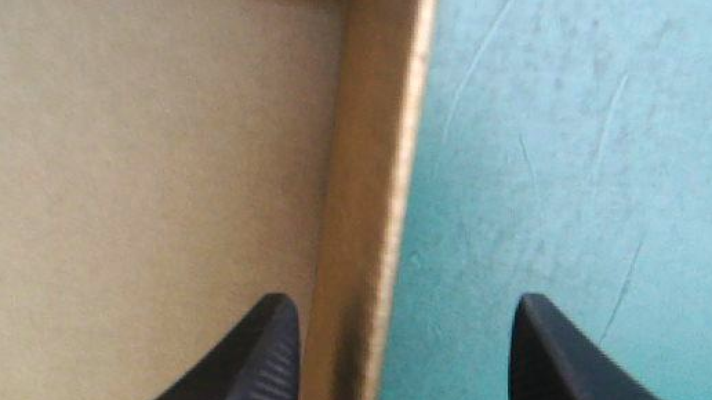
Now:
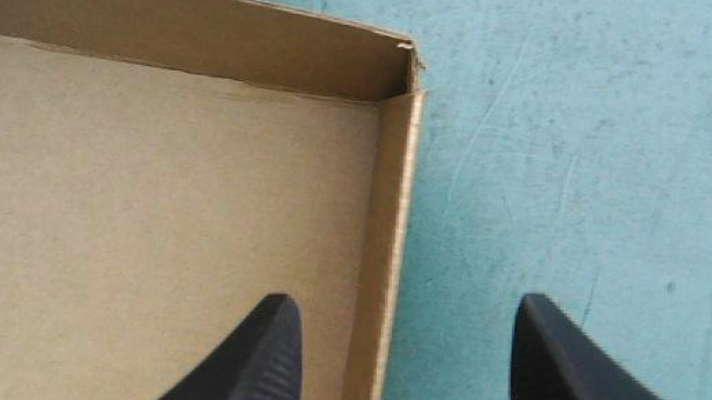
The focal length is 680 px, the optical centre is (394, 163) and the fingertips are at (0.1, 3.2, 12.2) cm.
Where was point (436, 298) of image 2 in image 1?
[423, 278]
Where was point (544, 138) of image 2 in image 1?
[582, 49]
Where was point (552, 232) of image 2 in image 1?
[585, 185]
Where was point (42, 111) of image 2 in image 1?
out of view
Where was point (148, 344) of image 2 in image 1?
[23, 349]
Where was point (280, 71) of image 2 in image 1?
out of view
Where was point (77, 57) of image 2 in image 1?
out of view
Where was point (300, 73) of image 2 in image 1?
out of view
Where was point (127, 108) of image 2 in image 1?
out of view
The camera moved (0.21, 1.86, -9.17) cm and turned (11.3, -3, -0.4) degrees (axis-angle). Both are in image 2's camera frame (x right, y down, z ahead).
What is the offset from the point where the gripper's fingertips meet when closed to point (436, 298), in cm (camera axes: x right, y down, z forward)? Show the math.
Same point in image 1: (423, 278)
Lens distortion: small
Without the rotation = (423, 278) rotated by (-11.3, 3, 0.4) degrees = (460, 424)
Parallax in y = 424 - 298 = 126 px
Pixels from centre = 424 - 163 = 261 px
Depth = (focal length · move down - pixels from centre · move ahead) / parallax = (680 · 1.86 - 261 · (-9.17)) / 126 = (1264.8 - (-2393.37)) / 126 = 3658.17 / 126 = 29.0 cm
Right of the camera = (x - centre x) · depth / focal length = (436 - 394) · 29.0 / 680 = 1.8 cm
Down from the camera = (y - centre y) · depth / focal length = (298 - 163) · 29.0 / 680 = 5.8 cm
From the fingertips = (right, down, depth) - fingertips = (1.8, 5.8, 29.0) - (0.1, 3.2, 12.2) = (1.7, 2.6, 16.8) cm
Would the fingertips close on that exact spot? no
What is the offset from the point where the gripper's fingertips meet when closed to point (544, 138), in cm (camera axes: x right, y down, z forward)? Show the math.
Same point in image 1: (582, 49)
Lens distortion: small
Without the rotation = (582, 49) rotated by (-11.3, 3, 0.4) degrees = (619, 185)
Parallax in x = 619 - 544 = 75 px
Pixels from centre = 619 - 394 = 225 px
Depth = (focal length · move right - pixels from centre · move ahead) / parallax = (680 · 0.21 - 225 · (-9.17)) / 75 = (142.8 - (-2063.25)) / 75 = 2206.05 / 75 = 29.4 cm
Right of the camera = (x - centre x) · depth / focal length = (544 - 394) · 29.4 / 680 = 6.5 cm
Down from the camera = (y - centre y) · depth / focal length = (138 - 163) · 29.4 / 680 = -1.1 cm
From the fingertips = (right, down, depth) - fingertips = (6.5, -1.1, 29.4) - (0.1, 3.2, 12.2) = (6.4, -4.3, 17.2) cm
Would the fingertips close on that exact spot? no
